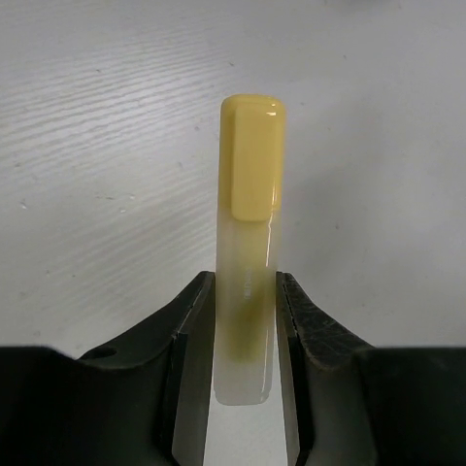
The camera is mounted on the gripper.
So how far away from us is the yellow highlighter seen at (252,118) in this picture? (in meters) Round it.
0.13 m.
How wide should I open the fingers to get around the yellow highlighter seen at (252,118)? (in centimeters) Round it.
2 cm.
